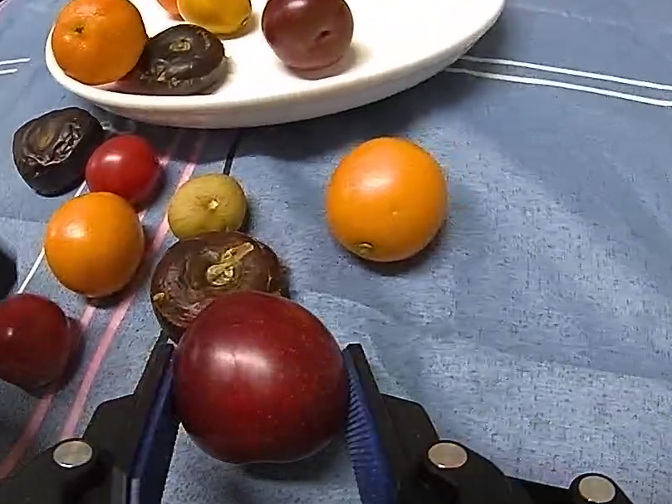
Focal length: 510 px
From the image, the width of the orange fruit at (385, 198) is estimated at 3.7 centimetres.
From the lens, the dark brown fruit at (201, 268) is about 15.3 centimetres away.
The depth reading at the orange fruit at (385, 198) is 14.4 centimetres.
